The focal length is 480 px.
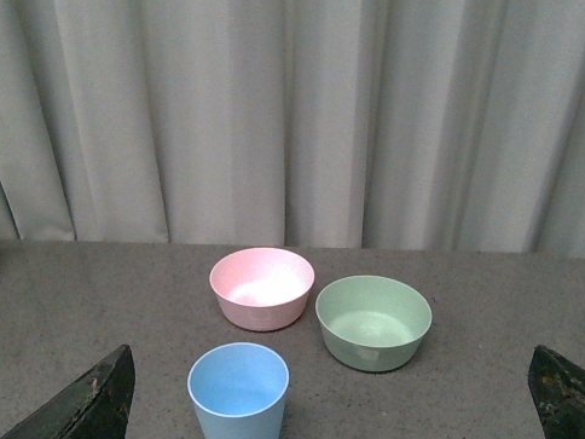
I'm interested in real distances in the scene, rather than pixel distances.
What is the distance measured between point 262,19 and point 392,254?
353mm

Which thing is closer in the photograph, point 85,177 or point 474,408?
point 474,408

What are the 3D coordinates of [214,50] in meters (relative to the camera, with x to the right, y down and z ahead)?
(-0.093, -0.200, 0.580)

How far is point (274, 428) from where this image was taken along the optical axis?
360 millimetres

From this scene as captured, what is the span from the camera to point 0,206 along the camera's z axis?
69.1 centimetres

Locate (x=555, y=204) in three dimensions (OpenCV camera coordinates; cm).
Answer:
(38.0, -2.0, 70.4)

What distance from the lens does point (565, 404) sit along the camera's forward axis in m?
0.087

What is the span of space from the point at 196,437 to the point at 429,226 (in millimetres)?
447

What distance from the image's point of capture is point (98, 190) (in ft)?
2.162

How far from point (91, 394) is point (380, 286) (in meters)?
0.489

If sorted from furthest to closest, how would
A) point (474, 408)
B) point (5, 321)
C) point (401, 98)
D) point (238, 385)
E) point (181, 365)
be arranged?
point (401, 98) > point (5, 321) > point (181, 365) > point (474, 408) > point (238, 385)

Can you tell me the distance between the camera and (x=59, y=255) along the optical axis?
67.3cm

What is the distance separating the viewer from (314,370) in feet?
1.572

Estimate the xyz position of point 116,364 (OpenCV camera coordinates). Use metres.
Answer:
(-0.033, 0.027, 0.087)

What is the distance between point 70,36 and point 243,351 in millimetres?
416

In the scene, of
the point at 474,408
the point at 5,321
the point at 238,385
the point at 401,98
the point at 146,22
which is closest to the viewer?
the point at 238,385

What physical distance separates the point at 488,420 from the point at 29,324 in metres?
0.499

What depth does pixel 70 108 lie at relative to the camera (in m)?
0.626

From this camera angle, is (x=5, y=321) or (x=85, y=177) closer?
(x=5, y=321)

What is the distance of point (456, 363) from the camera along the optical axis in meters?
0.490

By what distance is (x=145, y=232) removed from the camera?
2.317 ft

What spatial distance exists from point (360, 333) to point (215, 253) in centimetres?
25.3

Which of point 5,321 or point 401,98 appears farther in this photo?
point 401,98
